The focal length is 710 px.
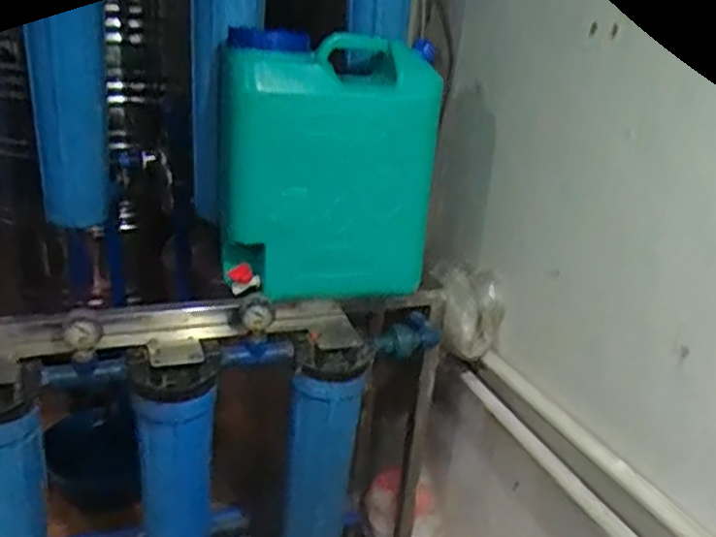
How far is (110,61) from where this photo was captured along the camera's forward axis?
5.882ft

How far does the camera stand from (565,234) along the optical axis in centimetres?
107.7

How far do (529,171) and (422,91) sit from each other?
0.238m

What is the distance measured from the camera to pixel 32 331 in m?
1.004

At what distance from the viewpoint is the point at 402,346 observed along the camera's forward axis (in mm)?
1171

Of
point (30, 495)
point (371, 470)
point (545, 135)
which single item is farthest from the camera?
point (371, 470)

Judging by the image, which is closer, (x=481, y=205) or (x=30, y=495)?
(x=30, y=495)

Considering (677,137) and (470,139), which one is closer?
(677,137)

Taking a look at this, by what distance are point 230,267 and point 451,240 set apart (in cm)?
47.2

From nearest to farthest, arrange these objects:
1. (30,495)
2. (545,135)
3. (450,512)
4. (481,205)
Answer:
(30,495) < (545,135) < (481,205) < (450,512)

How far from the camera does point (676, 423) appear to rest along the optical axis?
88.2 centimetres

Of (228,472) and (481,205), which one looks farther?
(228,472)

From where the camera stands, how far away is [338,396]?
1112 millimetres

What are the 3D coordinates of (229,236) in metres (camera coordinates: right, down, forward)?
(-0.196, -0.050, 1.082)

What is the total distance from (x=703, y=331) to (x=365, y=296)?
20.15 inches

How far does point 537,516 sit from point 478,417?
0.720 feet

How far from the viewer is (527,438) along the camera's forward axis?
118.9 cm

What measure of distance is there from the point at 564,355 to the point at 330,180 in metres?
0.439

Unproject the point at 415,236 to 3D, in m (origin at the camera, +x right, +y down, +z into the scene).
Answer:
(0.092, -0.052, 1.127)

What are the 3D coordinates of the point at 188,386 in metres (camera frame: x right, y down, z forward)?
(-0.246, 0.171, 1.032)

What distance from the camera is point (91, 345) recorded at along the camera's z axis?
39.14 inches

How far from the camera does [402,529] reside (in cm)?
141.6

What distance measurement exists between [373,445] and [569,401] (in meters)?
0.654
